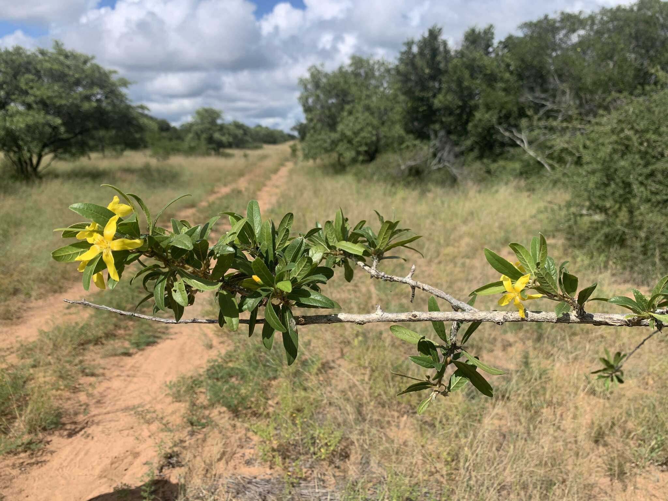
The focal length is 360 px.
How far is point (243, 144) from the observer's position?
4466 centimetres

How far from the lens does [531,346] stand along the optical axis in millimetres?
3227

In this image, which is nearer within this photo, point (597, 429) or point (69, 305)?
point (597, 429)

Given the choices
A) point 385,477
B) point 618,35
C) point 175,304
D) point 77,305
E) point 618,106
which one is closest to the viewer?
point 175,304

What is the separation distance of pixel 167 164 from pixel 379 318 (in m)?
17.6

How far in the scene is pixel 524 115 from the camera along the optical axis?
10398mm

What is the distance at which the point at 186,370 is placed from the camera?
3236 millimetres

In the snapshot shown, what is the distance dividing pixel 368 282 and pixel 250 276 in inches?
146

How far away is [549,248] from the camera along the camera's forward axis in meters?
4.86

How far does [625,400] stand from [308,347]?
7.77ft

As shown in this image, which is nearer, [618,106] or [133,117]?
[618,106]

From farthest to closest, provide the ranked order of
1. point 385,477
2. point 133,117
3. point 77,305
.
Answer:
point 133,117 > point 77,305 > point 385,477

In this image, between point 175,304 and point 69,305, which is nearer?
point 175,304

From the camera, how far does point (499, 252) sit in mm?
5379

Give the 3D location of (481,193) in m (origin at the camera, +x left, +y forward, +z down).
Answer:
(-3.36, 8.27, -1.31)

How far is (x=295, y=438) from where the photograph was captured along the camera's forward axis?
2.39 m

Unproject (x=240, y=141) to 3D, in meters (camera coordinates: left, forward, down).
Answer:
(11.29, 43.91, -13.19)

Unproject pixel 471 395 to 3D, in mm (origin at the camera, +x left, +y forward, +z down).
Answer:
(-1010, 2668, 1071)

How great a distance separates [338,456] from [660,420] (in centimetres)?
206

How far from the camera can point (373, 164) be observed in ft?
35.9

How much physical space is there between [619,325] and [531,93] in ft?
39.3

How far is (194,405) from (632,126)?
601cm

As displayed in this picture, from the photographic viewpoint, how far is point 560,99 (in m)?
9.69
